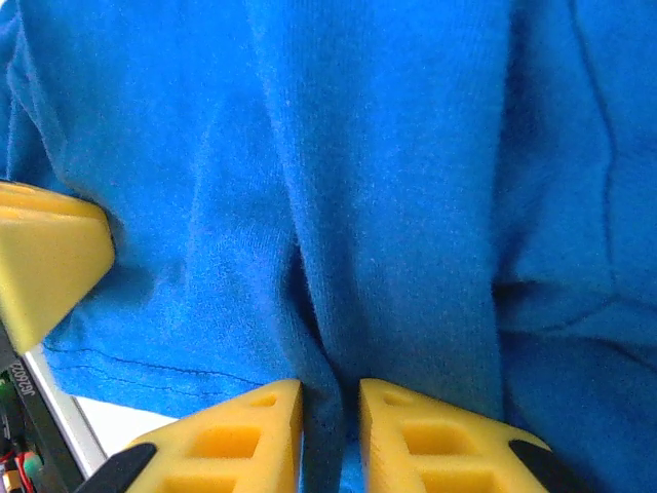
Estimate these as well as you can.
Measured from the camera, the spot at column 359, row 432 is 9.0 cm away.
As far as I can tell, the spot at column 270, row 340 is 9.5 cm from the camera.
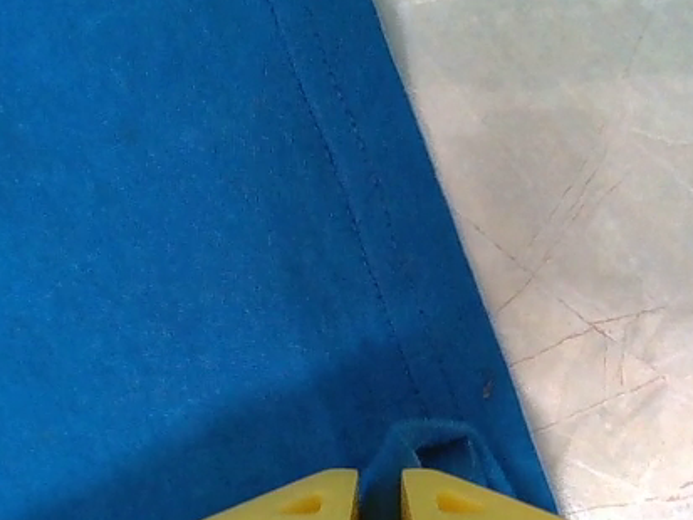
Measured from the camera, the spot at column 383, row 410 is 12.8 cm away.
As far as I can tell, the spot at column 187, row 336 is 13.8 cm from the camera.
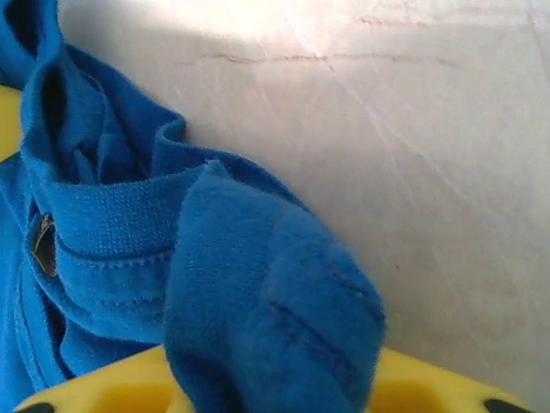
Measured from the camera, the spot at column 408, row 4 is 8.0 cm away.
As far as I can tell, the spot at column 461, row 273 is 8.3 cm from the camera.
